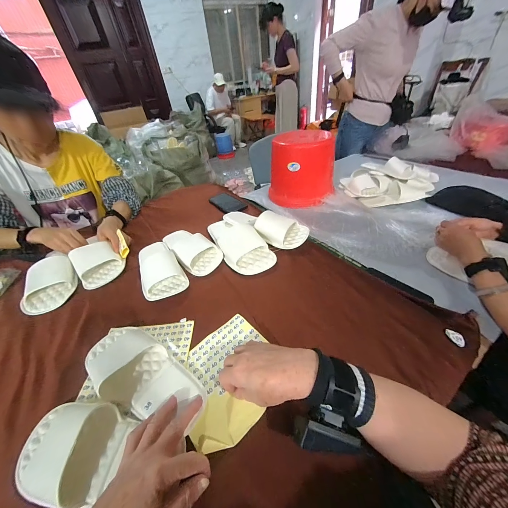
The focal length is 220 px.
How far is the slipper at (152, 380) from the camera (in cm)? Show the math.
Edges: (122, 328), (203, 407)
Physical span parallel to the image plane ≈ 17.9 cm
Apparent span = √((203 − 122)² + (407 − 328)²) = 113 px
Depth = focal length × physical span / apparent span = 220 × 17.9 / 113 = 34.8 cm
